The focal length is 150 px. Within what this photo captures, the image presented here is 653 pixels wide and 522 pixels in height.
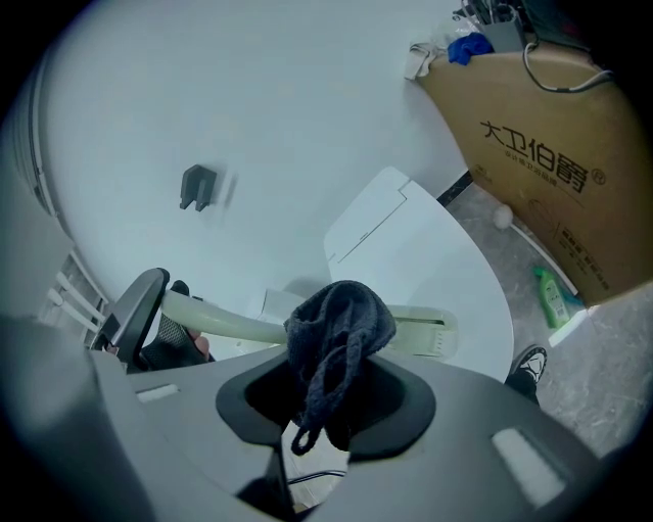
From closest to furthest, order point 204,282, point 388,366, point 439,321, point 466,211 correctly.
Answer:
point 388,366
point 439,321
point 466,211
point 204,282

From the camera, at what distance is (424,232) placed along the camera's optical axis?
316 millimetres

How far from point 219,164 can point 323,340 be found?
72.0cm

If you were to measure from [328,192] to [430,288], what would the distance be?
0.554 metres

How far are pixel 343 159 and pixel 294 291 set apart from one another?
996mm

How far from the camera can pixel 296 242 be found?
84.3 centimetres

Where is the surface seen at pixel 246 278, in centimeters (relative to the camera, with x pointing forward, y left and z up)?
(103.1, 57.2, -12.2)

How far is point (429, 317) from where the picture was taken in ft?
0.659

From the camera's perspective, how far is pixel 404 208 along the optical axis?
381mm

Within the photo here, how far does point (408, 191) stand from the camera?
15.05 inches

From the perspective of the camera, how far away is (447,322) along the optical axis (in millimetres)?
202

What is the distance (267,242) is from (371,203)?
58.3 cm

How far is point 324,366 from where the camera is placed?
0.230ft

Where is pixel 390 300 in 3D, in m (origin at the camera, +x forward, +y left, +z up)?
(0.341, -0.152, -0.094)

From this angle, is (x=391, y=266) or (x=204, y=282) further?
(x=204, y=282)

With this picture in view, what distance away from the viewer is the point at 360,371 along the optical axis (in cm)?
7.0

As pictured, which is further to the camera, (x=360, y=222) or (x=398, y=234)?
(x=360, y=222)
